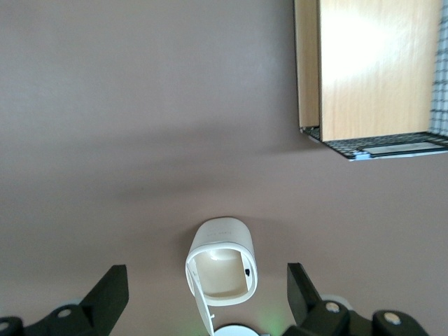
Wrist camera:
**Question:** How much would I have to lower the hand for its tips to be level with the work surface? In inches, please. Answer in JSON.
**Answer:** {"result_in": 17.1}

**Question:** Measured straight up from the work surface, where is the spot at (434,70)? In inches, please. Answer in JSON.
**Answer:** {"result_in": 5.6}

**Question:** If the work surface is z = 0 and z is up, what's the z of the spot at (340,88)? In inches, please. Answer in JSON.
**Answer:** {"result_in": 5.6}

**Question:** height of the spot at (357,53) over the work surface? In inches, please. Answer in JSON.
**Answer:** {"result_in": 5.6}

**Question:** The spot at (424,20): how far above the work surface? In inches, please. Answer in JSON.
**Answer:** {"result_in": 5.5}

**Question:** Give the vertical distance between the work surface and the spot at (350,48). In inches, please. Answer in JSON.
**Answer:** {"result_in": 5.6}

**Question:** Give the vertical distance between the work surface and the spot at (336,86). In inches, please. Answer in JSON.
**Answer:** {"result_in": 5.6}

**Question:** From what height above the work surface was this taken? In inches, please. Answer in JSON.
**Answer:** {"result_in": 22.4}

